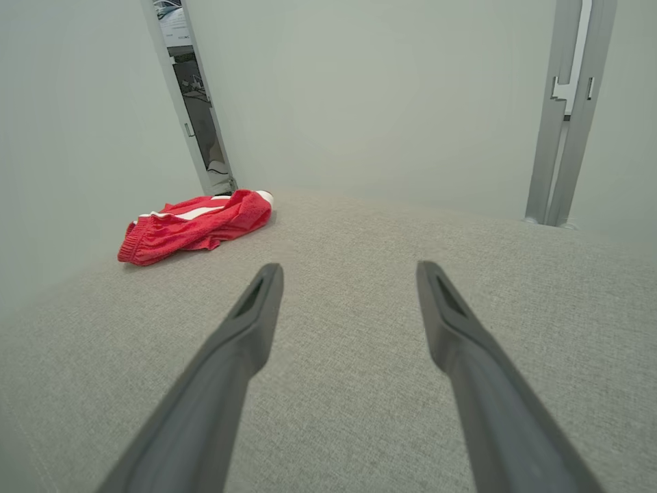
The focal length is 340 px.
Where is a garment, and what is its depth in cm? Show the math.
Position in the image: (192, 224)
Endpoints: (123, 242), (271, 207)
Size in pixels = √((271 − 123)² + (242 − 207)²) = 152 px
Actual size ≈ 19.2 cm
Distance from the camera = focal length × actual size / size in pixels = 340 × 19.2 / 152 = 42.9 cm
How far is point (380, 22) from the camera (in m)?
0.695
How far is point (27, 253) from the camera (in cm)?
72.8
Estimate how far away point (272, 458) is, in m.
0.210
